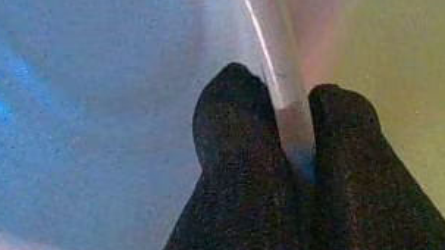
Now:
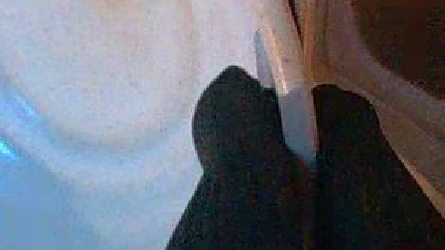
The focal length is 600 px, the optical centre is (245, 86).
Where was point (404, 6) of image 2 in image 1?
out of view
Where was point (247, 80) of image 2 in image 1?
on the gripper
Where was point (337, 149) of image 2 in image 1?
on the gripper
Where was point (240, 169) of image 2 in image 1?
on the gripper
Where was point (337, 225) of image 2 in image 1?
on the gripper
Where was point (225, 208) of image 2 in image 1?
on the gripper
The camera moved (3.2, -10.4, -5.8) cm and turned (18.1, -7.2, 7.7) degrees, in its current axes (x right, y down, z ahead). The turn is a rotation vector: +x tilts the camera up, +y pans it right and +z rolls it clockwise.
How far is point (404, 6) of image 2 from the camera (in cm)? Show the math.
In image 1: out of view, so can't triangulate
Estimated depth ≈ 39.3 cm
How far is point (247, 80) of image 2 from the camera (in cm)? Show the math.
In image 1: it moves with the camera, so can't triangulate
Estimated depth ≈ 8.7 cm
